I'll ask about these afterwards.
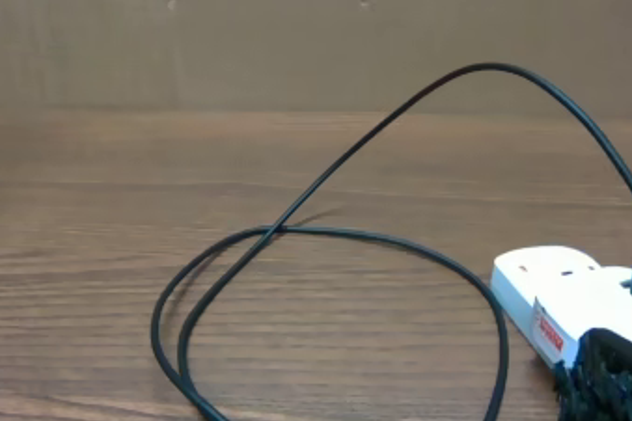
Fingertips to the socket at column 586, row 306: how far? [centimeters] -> 24.6cm.
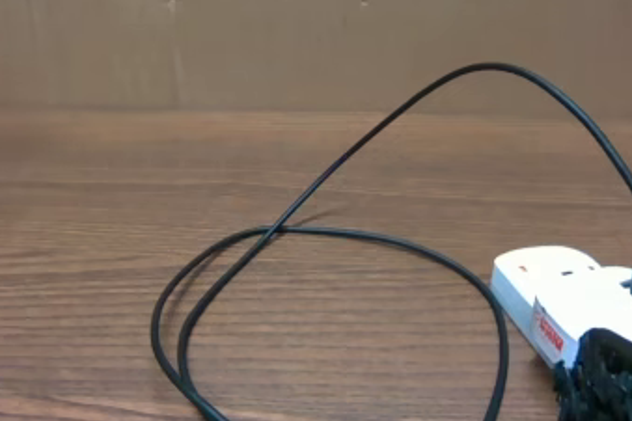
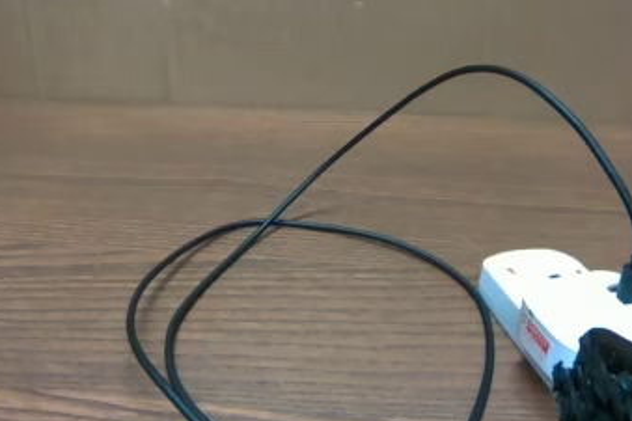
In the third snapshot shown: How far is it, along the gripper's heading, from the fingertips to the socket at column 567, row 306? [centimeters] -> 16.2cm.
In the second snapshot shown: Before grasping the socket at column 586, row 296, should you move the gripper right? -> Yes.
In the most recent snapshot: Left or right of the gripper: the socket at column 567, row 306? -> Right.
